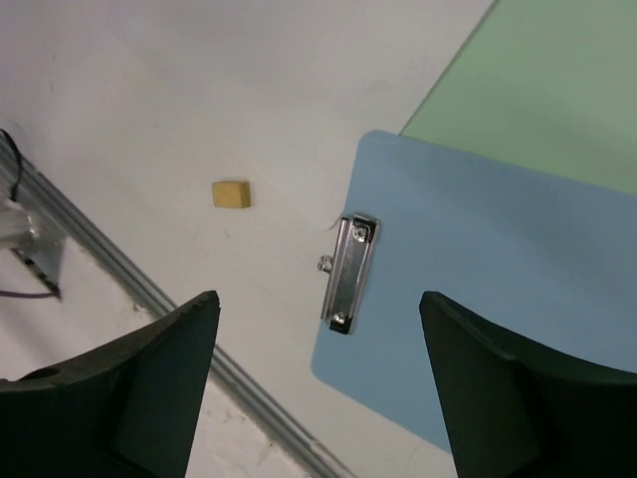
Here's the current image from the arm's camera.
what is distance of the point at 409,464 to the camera 0.319 metres
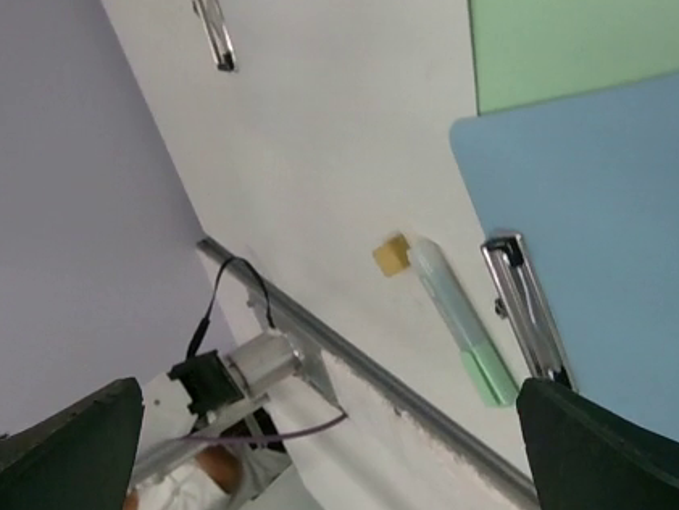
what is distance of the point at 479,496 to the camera 0.521 metres
